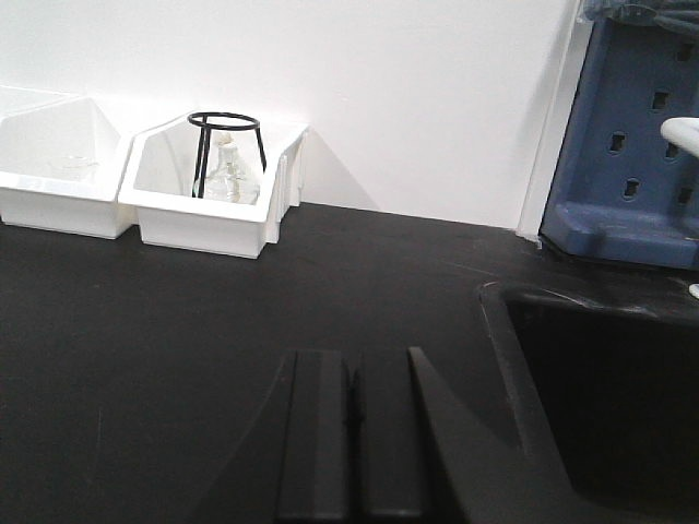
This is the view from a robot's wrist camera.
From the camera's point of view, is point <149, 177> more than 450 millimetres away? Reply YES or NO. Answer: YES
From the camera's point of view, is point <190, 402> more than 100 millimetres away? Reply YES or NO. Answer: YES
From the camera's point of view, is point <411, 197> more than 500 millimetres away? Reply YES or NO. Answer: YES
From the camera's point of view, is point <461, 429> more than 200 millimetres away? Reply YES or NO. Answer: NO
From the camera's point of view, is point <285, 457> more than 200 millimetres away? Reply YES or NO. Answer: NO
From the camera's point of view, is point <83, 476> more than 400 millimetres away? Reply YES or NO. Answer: NO
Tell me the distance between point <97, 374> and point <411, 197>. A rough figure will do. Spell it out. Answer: four hundred ninety-three millimetres
